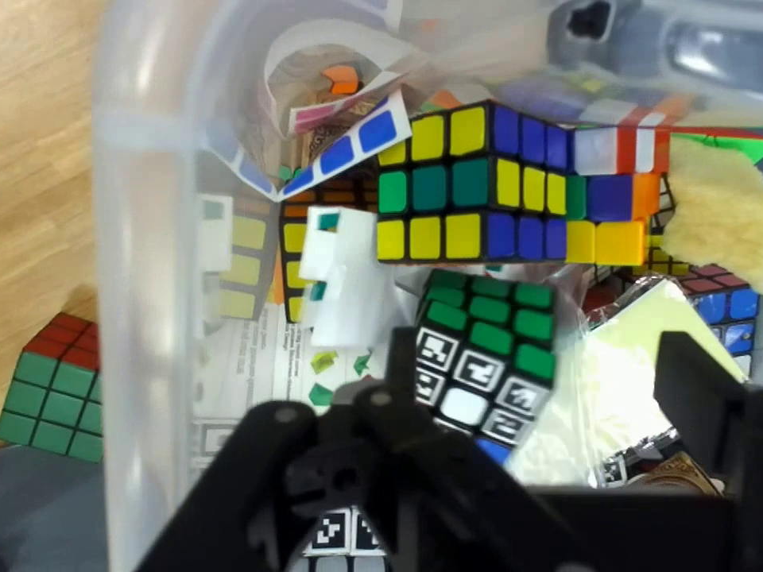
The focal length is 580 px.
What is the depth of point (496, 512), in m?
0.08
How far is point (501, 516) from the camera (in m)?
0.08
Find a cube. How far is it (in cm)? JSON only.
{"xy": [51, 411], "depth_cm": 31.0}
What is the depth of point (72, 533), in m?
0.39
